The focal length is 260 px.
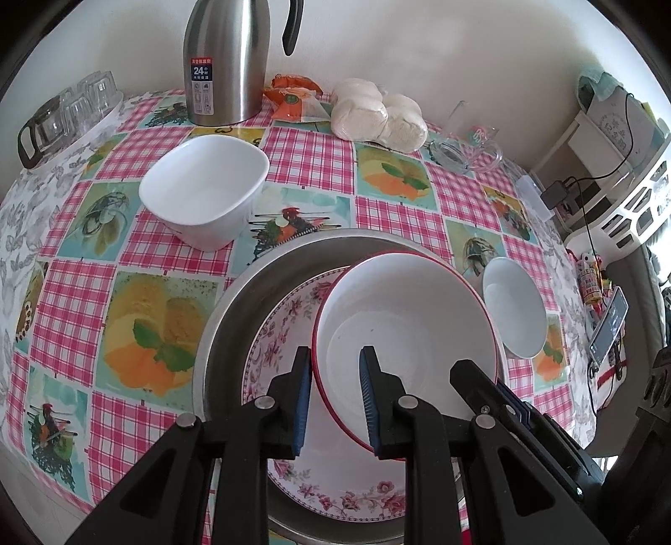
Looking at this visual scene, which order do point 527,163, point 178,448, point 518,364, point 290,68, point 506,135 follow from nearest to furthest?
point 178,448, point 518,364, point 290,68, point 506,135, point 527,163

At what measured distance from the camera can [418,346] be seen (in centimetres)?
17.5

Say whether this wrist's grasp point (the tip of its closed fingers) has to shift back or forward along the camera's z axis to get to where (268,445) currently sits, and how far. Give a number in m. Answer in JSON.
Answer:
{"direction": "back", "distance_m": 0.065}

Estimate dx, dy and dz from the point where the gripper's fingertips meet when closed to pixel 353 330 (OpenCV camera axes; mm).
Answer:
(13, -6, 41)

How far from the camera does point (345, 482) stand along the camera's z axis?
13.4 centimetres

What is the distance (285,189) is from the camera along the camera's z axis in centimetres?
27.0

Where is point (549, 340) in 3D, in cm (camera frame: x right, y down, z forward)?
(32.4, 7.9, 28.3)

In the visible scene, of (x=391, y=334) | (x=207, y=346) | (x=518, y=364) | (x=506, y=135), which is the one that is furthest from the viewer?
(x=506, y=135)

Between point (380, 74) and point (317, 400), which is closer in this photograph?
point (317, 400)

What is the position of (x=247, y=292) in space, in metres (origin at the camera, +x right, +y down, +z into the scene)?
(-0.054, 0.003, 0.155)

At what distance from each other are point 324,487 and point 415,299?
0.14 m

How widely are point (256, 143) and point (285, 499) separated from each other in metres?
0.37

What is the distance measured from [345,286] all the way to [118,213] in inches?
10.95

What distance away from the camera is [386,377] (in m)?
0.10

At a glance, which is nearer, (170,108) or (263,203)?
(263,203)

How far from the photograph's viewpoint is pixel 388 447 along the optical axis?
0.07 meters

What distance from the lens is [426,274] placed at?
0.501 feet

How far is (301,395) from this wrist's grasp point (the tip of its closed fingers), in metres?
0.04

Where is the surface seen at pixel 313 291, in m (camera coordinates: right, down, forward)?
(-0.014, 0.002, 0.174)

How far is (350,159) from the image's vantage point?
313 millimetres

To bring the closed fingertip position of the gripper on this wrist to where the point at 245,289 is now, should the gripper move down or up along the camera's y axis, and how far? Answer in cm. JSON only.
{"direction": "up", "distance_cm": 3.4}

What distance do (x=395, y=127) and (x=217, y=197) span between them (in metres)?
0.26

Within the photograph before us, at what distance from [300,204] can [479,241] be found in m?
0.24

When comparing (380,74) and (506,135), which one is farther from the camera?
(506,135)

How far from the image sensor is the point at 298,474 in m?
0.13

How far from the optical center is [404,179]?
0.32 m

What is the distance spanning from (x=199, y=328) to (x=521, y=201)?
1.953 feet
